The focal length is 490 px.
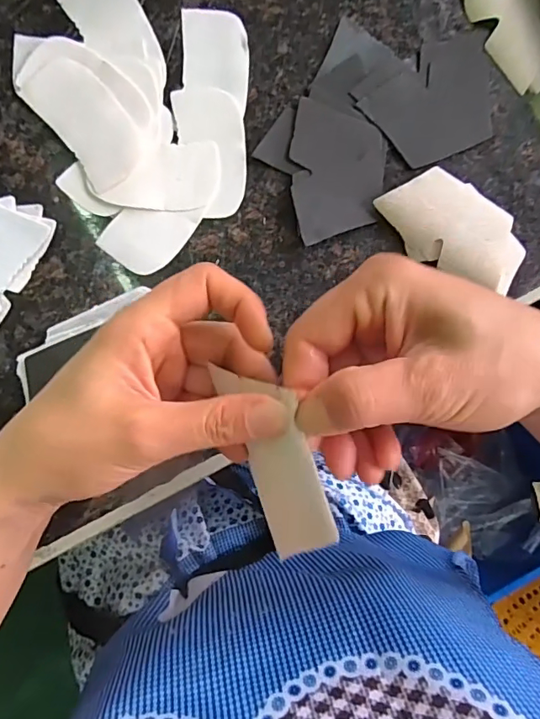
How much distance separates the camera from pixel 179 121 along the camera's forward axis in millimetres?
327

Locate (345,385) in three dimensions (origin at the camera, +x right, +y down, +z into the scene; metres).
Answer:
(0.027, 0.010, 0.178)

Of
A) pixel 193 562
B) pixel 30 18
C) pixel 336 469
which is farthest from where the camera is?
pixel 193 562

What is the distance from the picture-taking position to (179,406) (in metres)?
0.197

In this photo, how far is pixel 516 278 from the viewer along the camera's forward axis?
1.148 ft

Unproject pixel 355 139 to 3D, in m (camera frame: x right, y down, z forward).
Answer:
(0.059, -0.151, 0.336)

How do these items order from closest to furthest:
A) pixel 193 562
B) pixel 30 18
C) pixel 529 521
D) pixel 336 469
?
pixel 336 469 < pixel 30 18 < pixel 193 562 < pixel 529 521

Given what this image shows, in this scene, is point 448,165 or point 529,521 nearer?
point 448,165

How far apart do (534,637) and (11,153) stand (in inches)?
50.37

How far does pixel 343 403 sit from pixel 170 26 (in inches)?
11.71

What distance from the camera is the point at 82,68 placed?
1.044 feet

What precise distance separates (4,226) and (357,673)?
0.315 metres

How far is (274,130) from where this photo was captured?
1.089 feet

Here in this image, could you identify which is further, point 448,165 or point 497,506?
point 497,506

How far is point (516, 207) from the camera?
350mm

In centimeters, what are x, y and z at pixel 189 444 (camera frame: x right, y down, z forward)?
(-3.3, 3.5, 19.8)

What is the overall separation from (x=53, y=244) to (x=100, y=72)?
117 mm

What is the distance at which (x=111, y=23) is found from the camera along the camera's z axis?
1.059 ft

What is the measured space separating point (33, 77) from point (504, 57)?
12.67 inches

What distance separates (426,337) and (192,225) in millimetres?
196

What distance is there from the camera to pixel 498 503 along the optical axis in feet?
2.570

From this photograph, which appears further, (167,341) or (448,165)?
(448,165)

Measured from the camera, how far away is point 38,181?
0.321 meters
